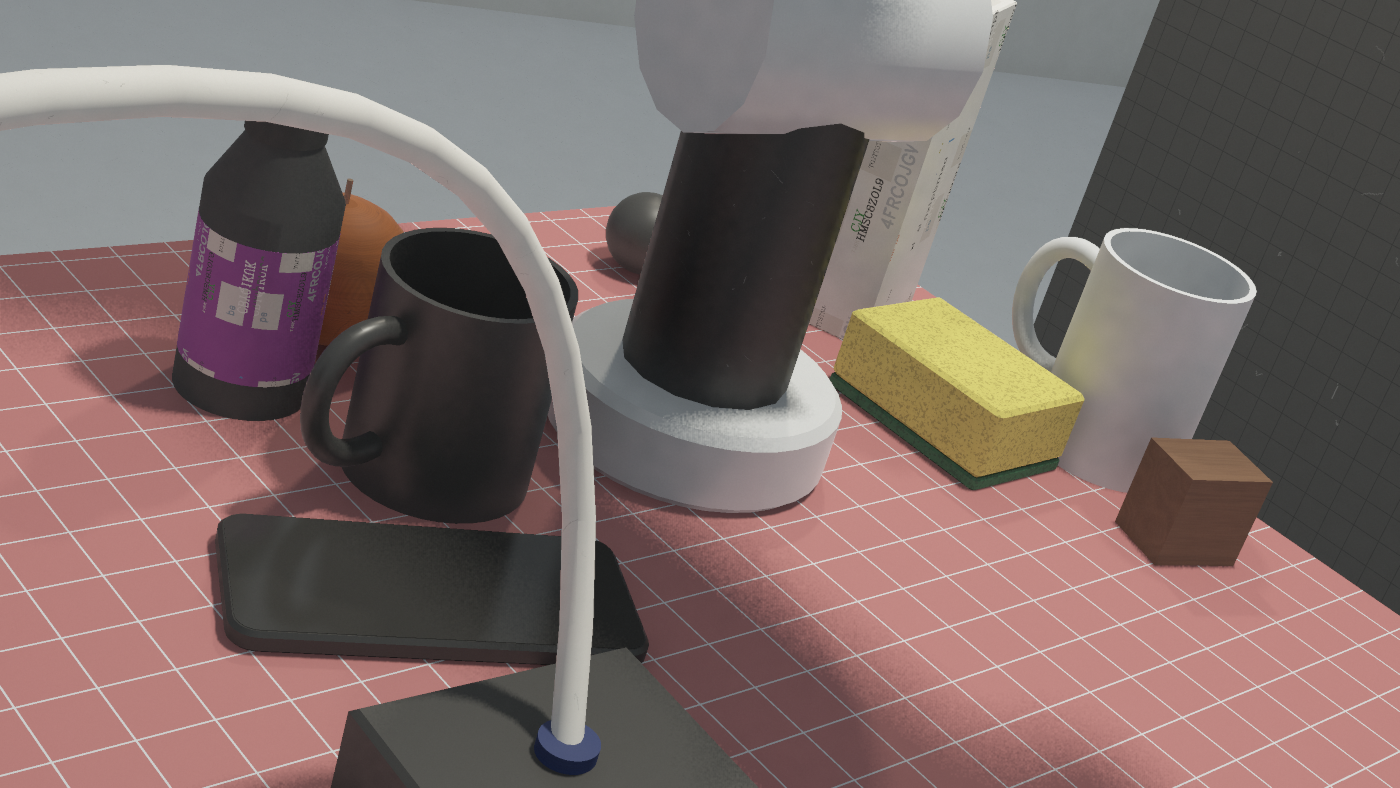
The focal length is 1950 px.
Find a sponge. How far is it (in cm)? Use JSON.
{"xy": [956, 391], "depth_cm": 83.8}
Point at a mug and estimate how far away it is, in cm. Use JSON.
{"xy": [1136, 343], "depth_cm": 84.7}
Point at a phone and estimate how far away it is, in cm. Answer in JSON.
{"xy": [407, 591], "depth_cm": 65.2}
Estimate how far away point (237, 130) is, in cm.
321.8
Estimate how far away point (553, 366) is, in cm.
54.1
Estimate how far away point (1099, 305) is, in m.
0.86
